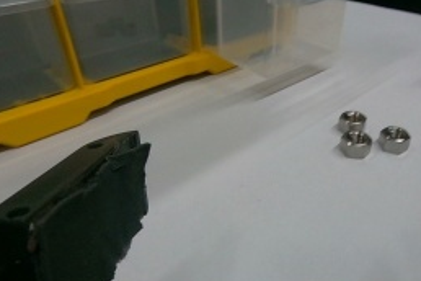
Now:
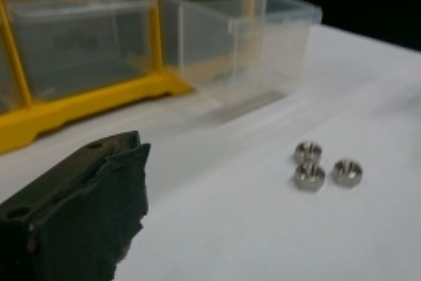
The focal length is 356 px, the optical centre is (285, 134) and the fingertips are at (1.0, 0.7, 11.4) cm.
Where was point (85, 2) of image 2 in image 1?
out of view
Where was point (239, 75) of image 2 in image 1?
[278, 51]
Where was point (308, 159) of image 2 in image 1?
[353, 127]
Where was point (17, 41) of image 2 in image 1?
[68, 21]
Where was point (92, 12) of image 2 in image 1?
out of view
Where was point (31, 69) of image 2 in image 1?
[82, 49]
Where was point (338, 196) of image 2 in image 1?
[386, 162]
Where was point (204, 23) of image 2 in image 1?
out of view
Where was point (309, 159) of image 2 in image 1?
[354, 127]
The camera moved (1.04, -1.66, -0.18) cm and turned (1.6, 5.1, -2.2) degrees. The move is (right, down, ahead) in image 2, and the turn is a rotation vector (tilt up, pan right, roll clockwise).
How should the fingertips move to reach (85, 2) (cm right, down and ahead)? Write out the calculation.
In image 1: out of view, so can't triangulate
Estimated depth ≈ 27.7 cm
Right of the camera ≈ -15.8 cm
Down from the camera ≈ -10.4 cm
Offset = (right, down, depth) - fingertips = (-15.8, -10.4, 27.7) - (1.0, 0.7, 11.4) = (-16.8, -11.1, 16.3) cm
Is that point where the fingertips would close? no
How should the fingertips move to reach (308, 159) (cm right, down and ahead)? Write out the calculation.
In image 1: (353, 127)
Lens distortion: small
With the camera's turn undone = (353, 127) rotated by (-1.6, -5.1, 2.2) degrees = (321, 139)
Parallax in y = 139 - 159 = -20 px
Pixels from centre = 139 - 134 = 5 px
Depth = (focal length · move down - pixels from centre · move ahead) / parallax = (356 · (-1.66) - 5 · (-0.18)) / (-20) = (-590.96 - (-0.9)) / (-20) = -590.06 / (-20) = 29.5 cm
Right of the camera = (x - centre x) · depth / focal length = (308 - 285) · 29.5 / 356 = 1.9 cm
Down from the camera = (y - centre y) · depth / focal length = (159 - 134) · 29.5 / 356 = 2.1 cm
Offset = (right, down, depth) - fingertips = (1.9, 2.1, 29.5) - (1.0, 0.7, 11.4) = (0.9, 1.4, 18.1) cm
Is that point where the fingertips would close? no
